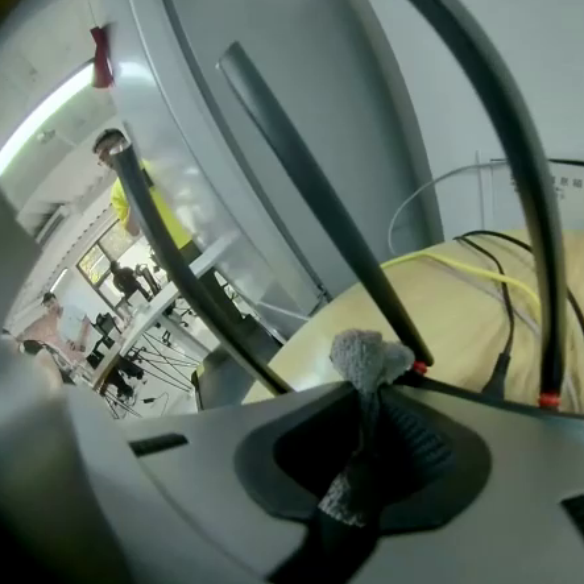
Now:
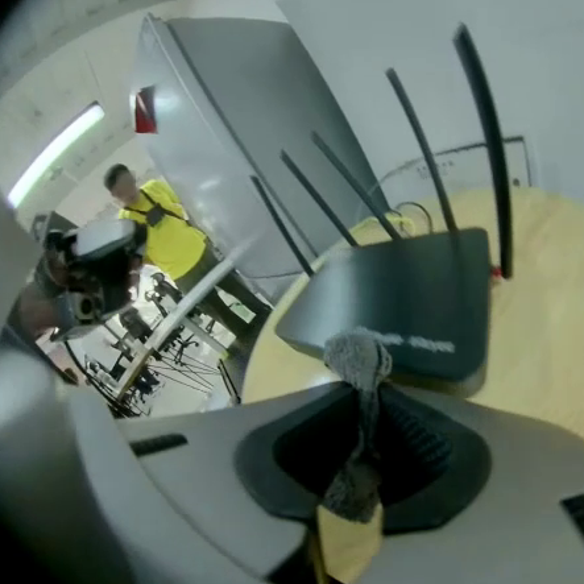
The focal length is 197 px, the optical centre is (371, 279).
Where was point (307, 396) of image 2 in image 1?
on the gripper
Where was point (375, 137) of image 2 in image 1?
[445, 107]
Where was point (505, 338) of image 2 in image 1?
out of view
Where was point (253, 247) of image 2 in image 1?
[227, 259]
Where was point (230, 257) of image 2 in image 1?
[208, 258]
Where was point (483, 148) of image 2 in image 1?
out of view
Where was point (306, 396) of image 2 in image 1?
on the gripper
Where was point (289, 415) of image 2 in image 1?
on the gripper
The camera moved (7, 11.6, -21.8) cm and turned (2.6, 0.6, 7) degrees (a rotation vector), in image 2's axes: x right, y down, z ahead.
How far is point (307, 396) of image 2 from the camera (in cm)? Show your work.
In image 1: it moves with the camera, so can't triangulate
Depth ≈ 8.0 cm
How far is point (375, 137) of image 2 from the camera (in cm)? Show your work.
In image 1: (445, 107)
Lens distortion: too large to triangulate
Depth ≈ 47.8 cm
